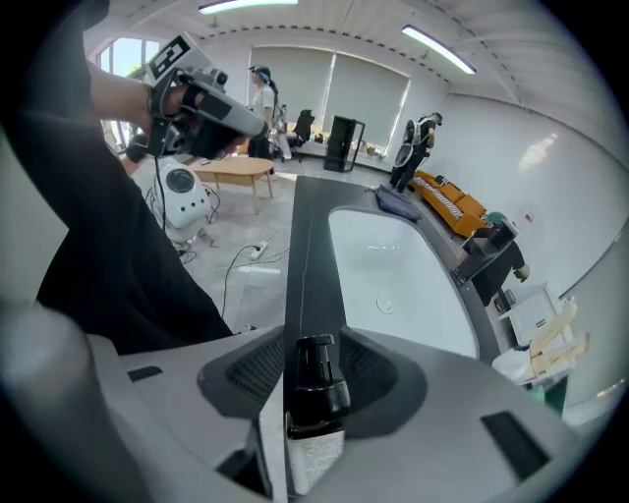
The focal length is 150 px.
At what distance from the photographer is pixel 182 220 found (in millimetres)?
703

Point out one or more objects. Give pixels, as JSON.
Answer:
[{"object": "bottle", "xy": [316, 392]}]

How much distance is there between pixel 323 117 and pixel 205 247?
3403mm

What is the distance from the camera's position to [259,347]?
75 mm

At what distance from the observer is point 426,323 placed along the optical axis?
28.8 cm

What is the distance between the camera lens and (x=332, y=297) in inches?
8.09

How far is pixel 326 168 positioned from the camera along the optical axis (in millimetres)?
2859

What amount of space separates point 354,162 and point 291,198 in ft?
7.009

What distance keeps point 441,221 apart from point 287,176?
9.620 ft

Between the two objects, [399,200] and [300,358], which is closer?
[300,358]

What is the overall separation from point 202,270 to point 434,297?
1294mm

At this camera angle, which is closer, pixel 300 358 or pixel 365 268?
pixel 300 358

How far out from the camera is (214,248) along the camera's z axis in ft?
3.576

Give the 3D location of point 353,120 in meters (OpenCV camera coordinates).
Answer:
(0.731, -2.474, 2.191)

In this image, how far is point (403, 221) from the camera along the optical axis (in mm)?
421

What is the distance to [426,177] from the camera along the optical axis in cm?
266.6

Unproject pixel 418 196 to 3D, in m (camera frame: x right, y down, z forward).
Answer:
(2.347, -1.249, 2.841)

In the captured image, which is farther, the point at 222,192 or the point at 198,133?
the point at 222,192
